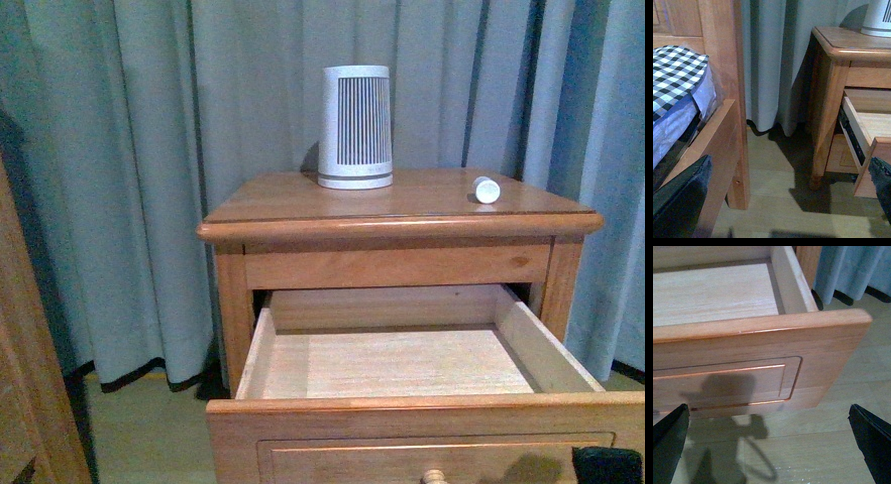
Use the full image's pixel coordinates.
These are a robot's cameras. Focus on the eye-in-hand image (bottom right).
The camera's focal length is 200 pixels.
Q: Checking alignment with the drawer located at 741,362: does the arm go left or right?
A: Left
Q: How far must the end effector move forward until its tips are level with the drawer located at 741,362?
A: 1.7 inches
